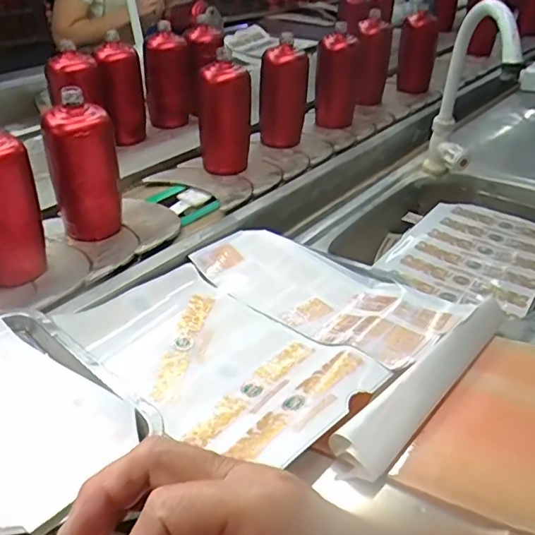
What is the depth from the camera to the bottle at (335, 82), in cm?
116.2
